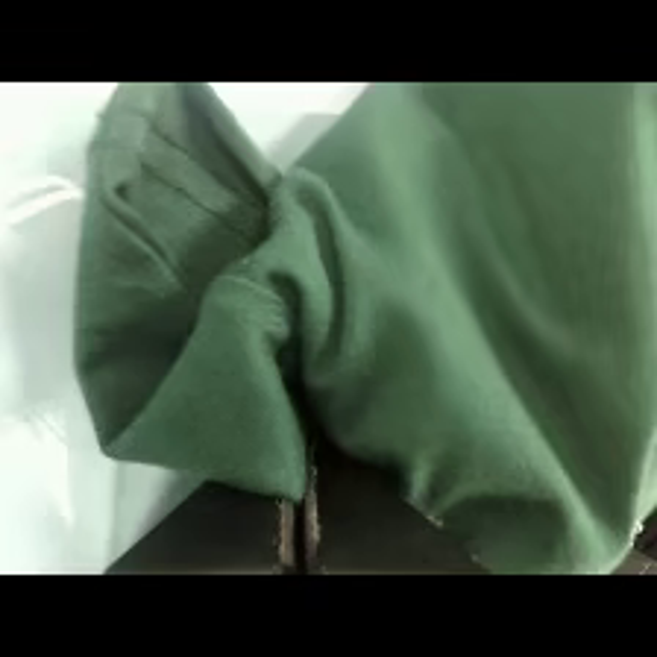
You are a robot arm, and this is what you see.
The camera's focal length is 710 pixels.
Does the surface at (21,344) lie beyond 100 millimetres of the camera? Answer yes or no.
yes
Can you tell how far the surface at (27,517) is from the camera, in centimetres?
16.7 centimetres, roughly.
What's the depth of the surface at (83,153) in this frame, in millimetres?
Its depth is about 139 millimetres.
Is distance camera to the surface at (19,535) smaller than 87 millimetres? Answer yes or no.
no
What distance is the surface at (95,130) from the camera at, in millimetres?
Approximately 138 millimetres.
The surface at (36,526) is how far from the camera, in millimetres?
Estimated at 170 millimetres.
